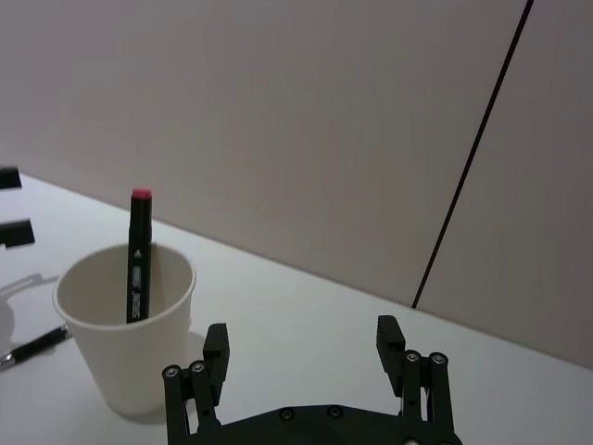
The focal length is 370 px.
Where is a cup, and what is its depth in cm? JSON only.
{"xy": [126, 356], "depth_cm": 23.2}
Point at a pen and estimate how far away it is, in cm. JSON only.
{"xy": [56, 336], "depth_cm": 33.7}
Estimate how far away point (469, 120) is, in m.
0.30
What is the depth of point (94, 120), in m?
0.47
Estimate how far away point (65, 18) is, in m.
0.42
